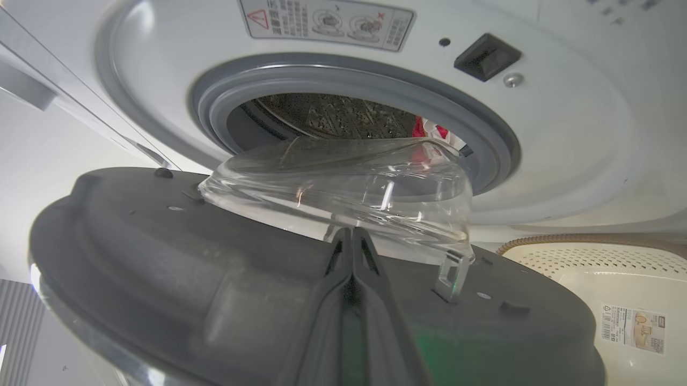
For this image, determine the depth of pixel (x=563, y=136).
Answer: 172 mm
What's the camera's distance to pixel (x=172, y=91)?
Answer: 219 mm
depth from camera for pixel (x=558, y=110)
Answer: 146 mm
How much distance separates the camera from pixel (x=637, y=236)?
Answer: 290 mm
